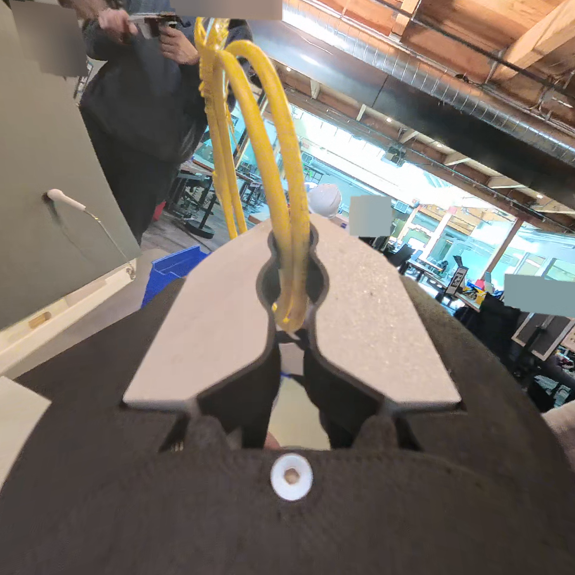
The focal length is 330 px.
Need depth of the spot at pixel x=308, y=58 from the camera. I need it in cm. A rough figure will do. Say it as you would aloud.
=> Three hundred eighty-nine centimetres.
The spot at pixel x=550, y=110 or the spot at pixel x=167, y=441, farther from camera?
=> The spot at pixel x=550, y=110.
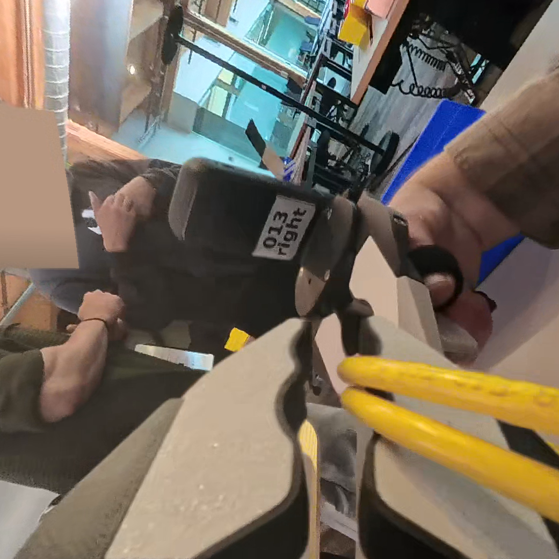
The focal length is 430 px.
Need depth of the spot at pixel x=31, y=91 from the camera. I need it in cm. A rough figure will do. Say it as you would aloud.
=> Four hundred twenty-four centimetres.
The spot at pixel x=198, y=287 or the spot at pixel x=464, y=422, farther from camera?
=> The spot at pixel x=198, y=287.
